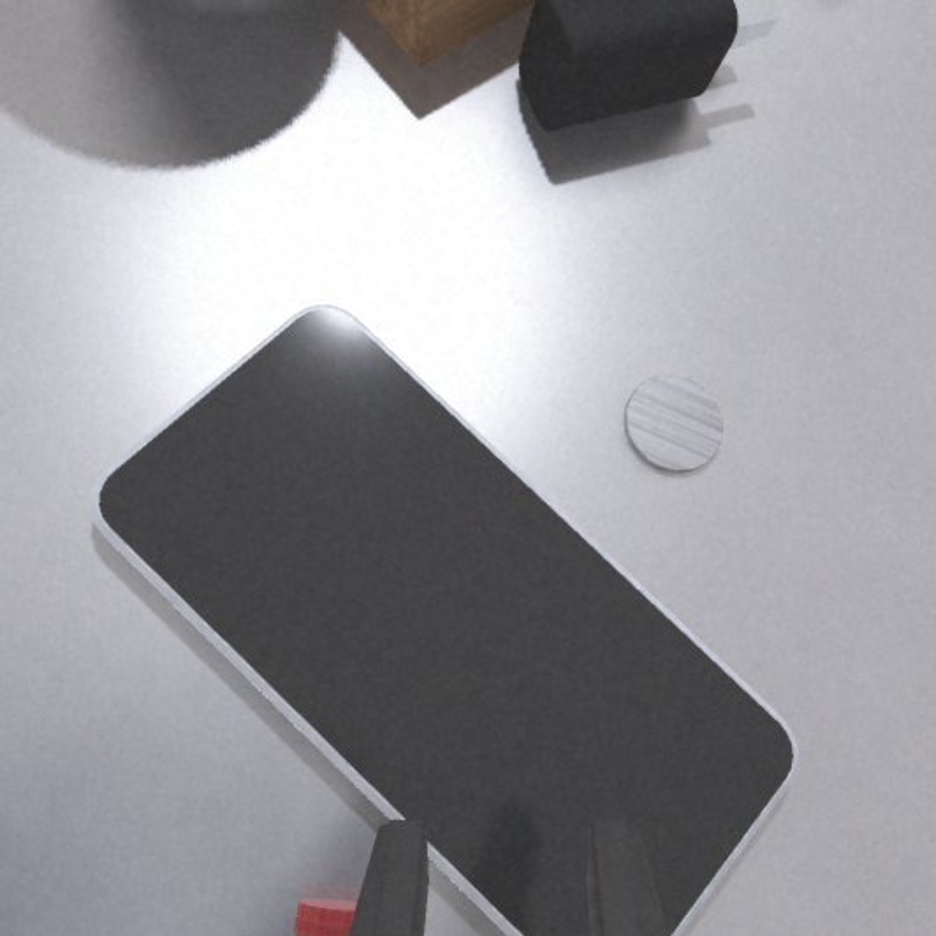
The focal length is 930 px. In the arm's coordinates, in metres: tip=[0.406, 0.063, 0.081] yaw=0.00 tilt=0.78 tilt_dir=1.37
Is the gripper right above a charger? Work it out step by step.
Charger: at (625, 55)
Spot straight below the gripper: (476, 837)
Error right in the picture ≈ 0.030 m
Error up in the picture ≈ 0.173 m
Picture right, in the arm's axes = (cos(yaw), sin(yaw)) = (cos(0.00), sin(0.00)) = (1.000, 0.000)
Picture up, in the arm's axes = (-sin(yaw), cos(yaw)) = (0.000, 1.000)
Move = error right × picture right + error up × picture up = 0.030 × (1.000, 0.000) + 0.173 × (0.000, 1.000) = (0.030, 0.173) m
Goal = tip + move = (0.406, 0.063) + (0.030, 0.173) = (0.436, 0.236) m
Length of the move = √(0.030² + 0.173²) = 0.176 m
Lined up (within 0.02 m)? 0.176 ≥ 0.02, so no
